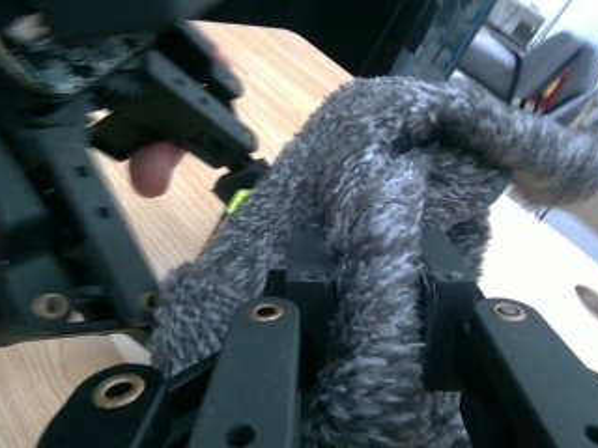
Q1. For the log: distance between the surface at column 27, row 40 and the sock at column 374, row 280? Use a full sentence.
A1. From the surface at column 27, row 40 to the sock at column 374, row 280 it is 8.2 centimetres.

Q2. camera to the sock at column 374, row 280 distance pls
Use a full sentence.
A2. The distance from the camera to the sock at column 374, row 280 is 7.8 centimetres.

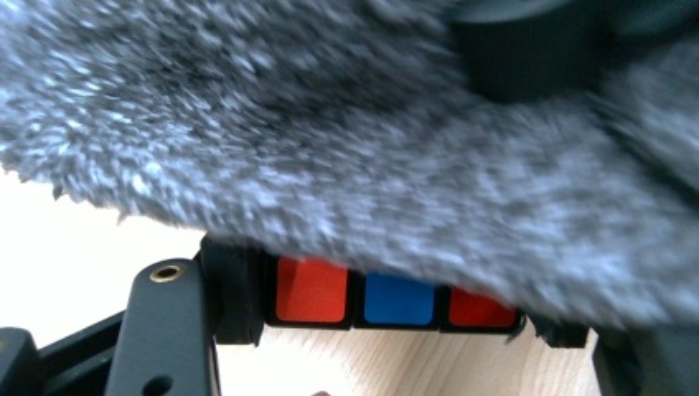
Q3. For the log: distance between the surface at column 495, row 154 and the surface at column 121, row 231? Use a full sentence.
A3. From the surface at column 495, row 154 to the surface at column 121, row 231 it is 20.1 centimetres.

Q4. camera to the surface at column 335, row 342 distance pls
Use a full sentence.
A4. The distance from the camera to the surface at column 335, row 342 is 14.3 centimetres.

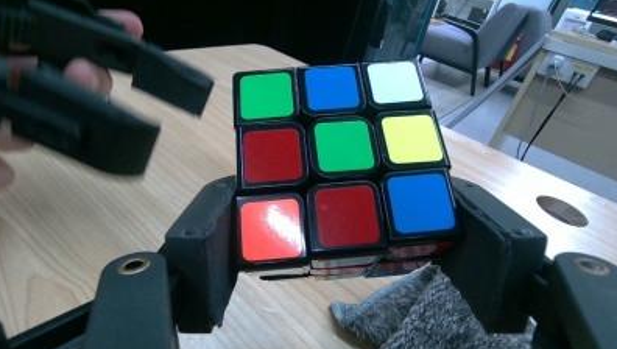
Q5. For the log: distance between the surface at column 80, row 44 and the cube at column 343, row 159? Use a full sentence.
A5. From the surface at column 80, row 44 to the cube at column 343, row 159 it is 15.1 centimetres.

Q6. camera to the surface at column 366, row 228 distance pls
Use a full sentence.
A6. The distance from the camera to the surface at column 366, row 228 is 7.5 centimetres.

